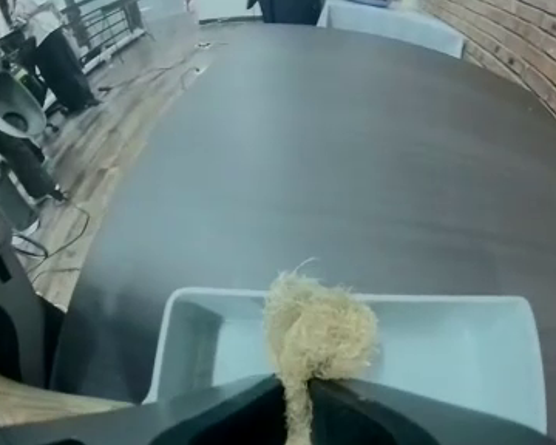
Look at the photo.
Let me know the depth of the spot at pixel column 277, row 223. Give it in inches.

About 6.5 in

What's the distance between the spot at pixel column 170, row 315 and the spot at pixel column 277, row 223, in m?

About 0.092 m

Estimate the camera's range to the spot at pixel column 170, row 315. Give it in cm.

About 10.3 cm

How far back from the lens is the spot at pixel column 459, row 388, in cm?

About 9.3 cm

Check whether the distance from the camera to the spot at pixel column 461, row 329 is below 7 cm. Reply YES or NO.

NO

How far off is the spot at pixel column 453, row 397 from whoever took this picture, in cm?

About 9.1 cm

